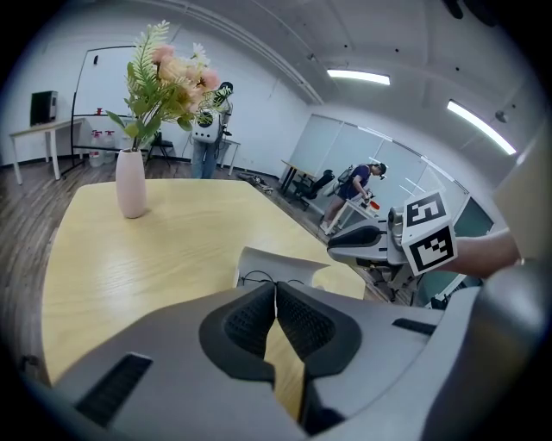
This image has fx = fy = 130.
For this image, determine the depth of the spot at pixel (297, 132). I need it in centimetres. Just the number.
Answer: 373.4
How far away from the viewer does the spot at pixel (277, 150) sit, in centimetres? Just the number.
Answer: 374.8
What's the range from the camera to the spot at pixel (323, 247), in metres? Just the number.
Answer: 0.408
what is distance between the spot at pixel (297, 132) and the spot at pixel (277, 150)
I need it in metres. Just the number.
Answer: 0.936
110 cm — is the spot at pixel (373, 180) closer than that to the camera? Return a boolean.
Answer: False
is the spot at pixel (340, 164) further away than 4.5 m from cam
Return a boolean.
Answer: False
